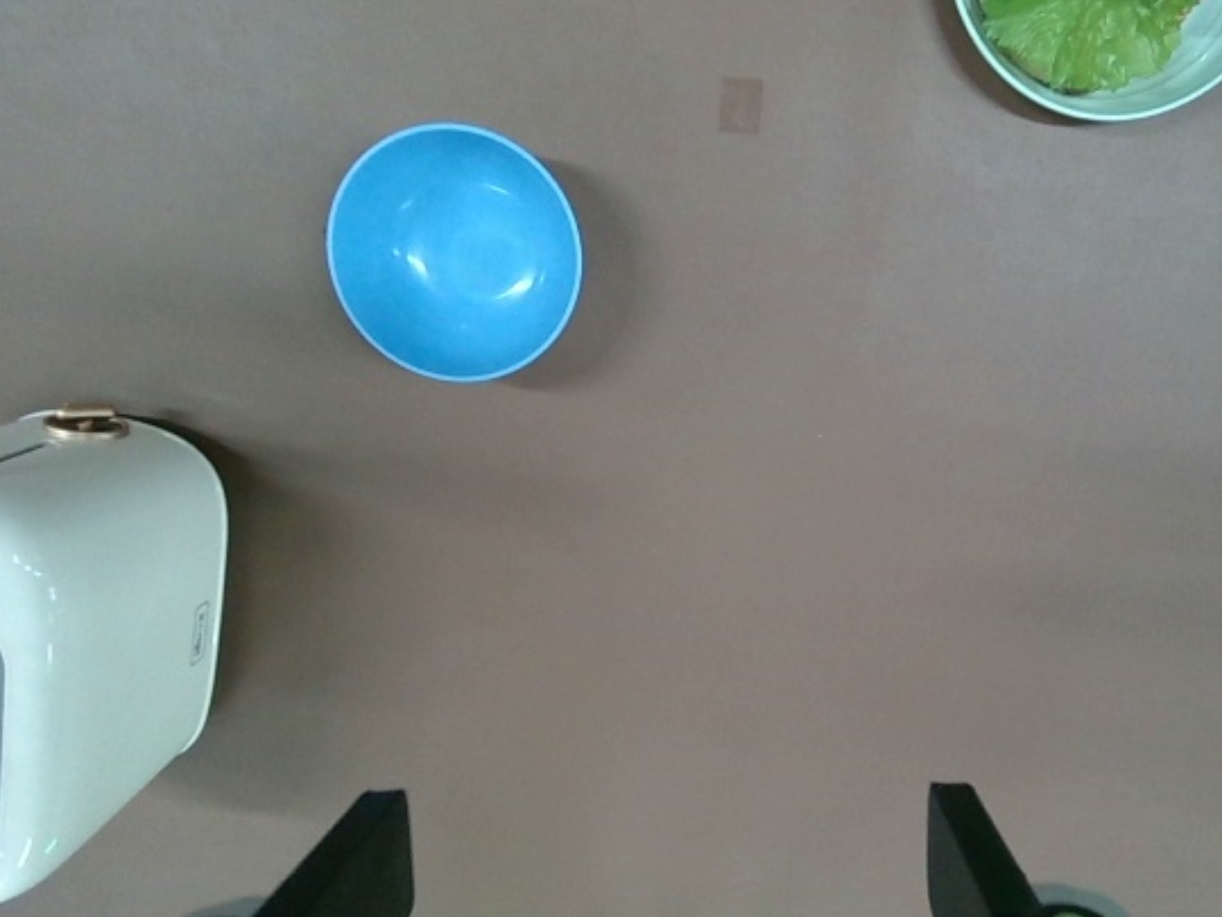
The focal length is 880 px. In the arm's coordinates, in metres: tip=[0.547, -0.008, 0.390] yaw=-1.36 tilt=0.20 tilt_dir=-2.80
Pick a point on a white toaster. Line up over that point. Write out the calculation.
White toaster: at (112, 508)
Spot straight below the gripper: (693, 391)
Gap right in the image: about -0.304 m
Gap up in the image: about -0.033 m
Image right, in the arm's axes = (cos(yaw), sin(yaw)) = (cos(-1.36), sin(-1.36)) = (0.209, -0.978)
Image up, in the arm's axes = (-sin(yaw), cos(yaw)) = (0.978, 0.209)
Move = gap right * image right + gap up * image up = -0.304 * (0.209, -0.978) + (-0.033) * (0.978, 0.209) = (-0.096, 0.290) m
Target = tip + move = (0.547, -0.008) + (-0.096, 0.290) = (0.451, 0.282) m
Length of the move = sqrt((-0.096)^2 + 0.290^2) = 0.305 m
Lined up already (within 0.02 m)? 0.305 >= 0.02, so no
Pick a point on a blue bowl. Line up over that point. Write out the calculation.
Blue bowl: at (453, 241)
Spot straight below the gripper: (693, 391)
Gap right in the image: about -0.136 m
Gap up in the image: about 0.095 m
Image right, in the arm's axes = (cos(yaw), sin(yaw)) = (cos(-1.36), sin(-1.36)) = (0.209, -0.978)
Image up, in the arm's axes = (-sin(yaw), cos(yaw)) = (0.978, 0.209)
Move = gap right * image right + gap up * image up = -0.136 * (0.209, -0.978) + 0.095 * (0.978, 0.209) = (0.064, 0.153) m
Target = tip + move = (0.547, -0.008) + (0.064, 0.153) = (0.611, 0.145) m
Length of the move = sqrt(0.064^2 + 0.153^2) = 0.166 m
Lined up already (within 0.02 m)? 0.166 >= 0.02, so no
